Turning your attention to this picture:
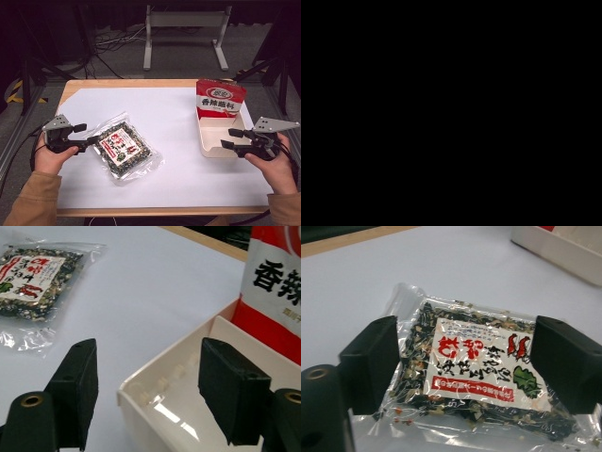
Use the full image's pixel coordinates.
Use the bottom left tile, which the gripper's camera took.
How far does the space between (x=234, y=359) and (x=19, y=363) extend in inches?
10.44

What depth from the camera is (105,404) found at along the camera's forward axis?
24.2cm

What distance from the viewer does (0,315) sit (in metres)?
0.307

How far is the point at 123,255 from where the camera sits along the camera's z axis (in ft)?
1.434

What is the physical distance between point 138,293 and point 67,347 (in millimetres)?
141

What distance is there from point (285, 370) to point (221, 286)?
195mm

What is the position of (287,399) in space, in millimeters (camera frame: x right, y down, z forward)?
(38, 17, 69)

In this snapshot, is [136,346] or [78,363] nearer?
[78,363]

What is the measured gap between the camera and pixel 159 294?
366mm

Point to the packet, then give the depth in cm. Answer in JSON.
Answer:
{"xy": [21, 278], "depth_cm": 35.6}

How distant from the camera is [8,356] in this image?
0.906 feet

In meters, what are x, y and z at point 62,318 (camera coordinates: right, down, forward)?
(-0.123, -0.029, 0.322)

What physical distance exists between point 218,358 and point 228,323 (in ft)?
0.561

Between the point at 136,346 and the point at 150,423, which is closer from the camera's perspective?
the point at 150,423

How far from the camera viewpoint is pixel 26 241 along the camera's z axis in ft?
1.503

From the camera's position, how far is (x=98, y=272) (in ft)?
1.310

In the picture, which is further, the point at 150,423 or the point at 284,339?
the point at 284,339

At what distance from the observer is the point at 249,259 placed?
0.811 feet
